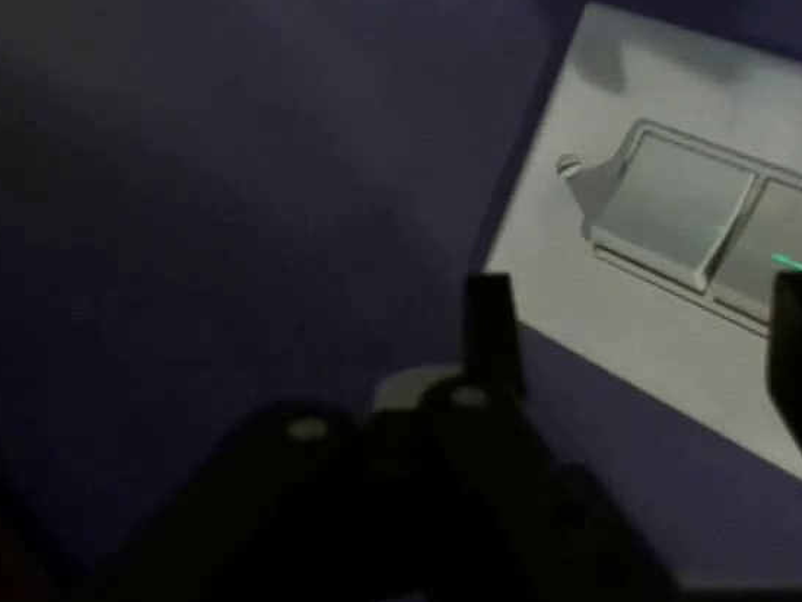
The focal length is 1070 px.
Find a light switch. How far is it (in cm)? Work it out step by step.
Location: (661, 223)
Endpoints: (642, 265), (697, 151)
Apparent span = sqrt((697 - 642)^2 + (265 - 151)^2) = 127 px
Actual span: about 2.8 cm
Distance = focal length * actual span / apparent span = 1070 * 2.8 / 127 = 23.6 cm
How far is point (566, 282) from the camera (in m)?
0.255
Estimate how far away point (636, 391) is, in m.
0.245
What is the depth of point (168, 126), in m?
0.359
